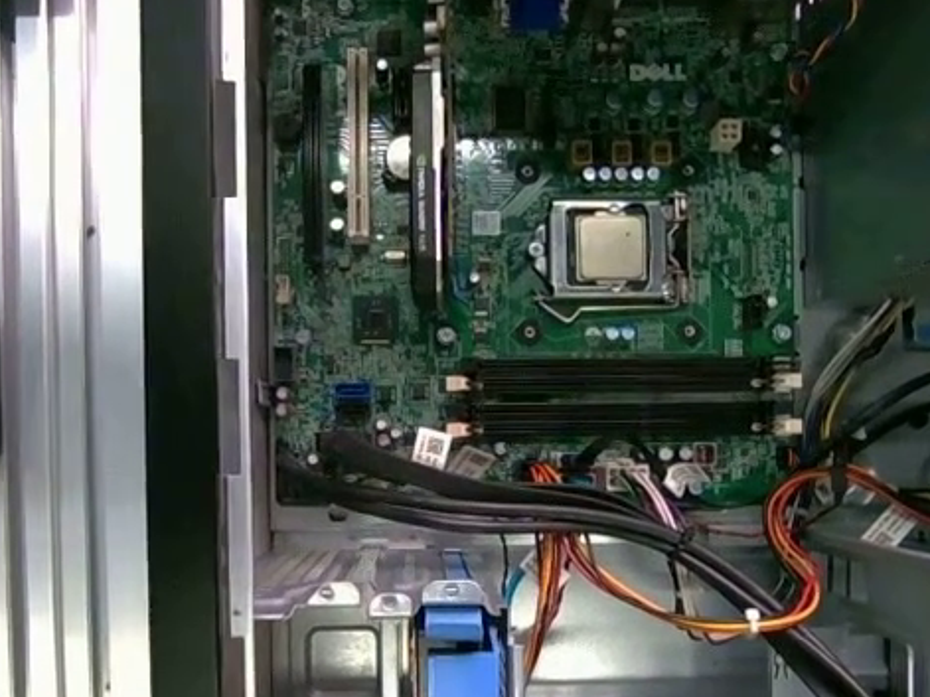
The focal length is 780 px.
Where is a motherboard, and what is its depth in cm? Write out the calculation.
Pixel: (536, 182)
Endpoints: (271, 240), (794, 240)
Size in the image = 794 - 271 = 523 px
True size ≈ 24.5 cm
Distance = focal length · true size / size in the image = 780 · 24.5 / 523 = 36.5 cm
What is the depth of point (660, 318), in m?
0.36
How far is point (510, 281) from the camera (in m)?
0.36
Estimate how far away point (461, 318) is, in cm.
36.4
